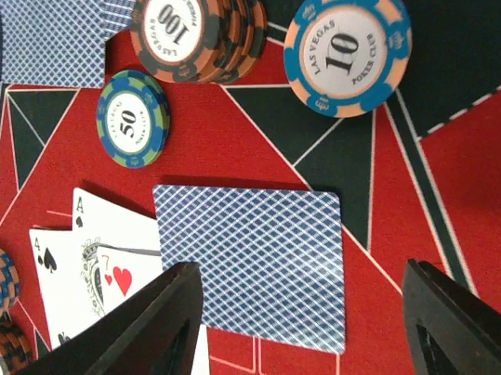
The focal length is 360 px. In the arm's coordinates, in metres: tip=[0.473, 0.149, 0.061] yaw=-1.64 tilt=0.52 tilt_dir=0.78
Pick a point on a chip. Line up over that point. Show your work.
Chip: at (348, 40)
Where the gripper would land: (343, 239)
Offset right in the picture ≈ 0.004 m
Offset up in the picture ≈ 0.066 m
Picture right, in the arm's axes = (cos(yaw), sin(yaw)) = (cos(-1.64), sin(-1.64)) = (-0.069, -0.998)
Picture up, in the arm's axes = (-sin(yaw), cos(yaw)) = (0.998, -0.069)
Move = offset right * picture right + offset up * picture up = 0.004 * (-0.069, -0.998) + 0.066 * (0.998, -0.069) = (0.066, -0.009) m
New position = tip + move = (0.473, 0.149) + (0.066, -0.009) = (0.539, 0.140) m
Distance to move = sqrt(0.066^2 + (-0.009)^2) = 0.067 m
Already lined up (within 0.02 m)? 0.067 >= 0.02, so no
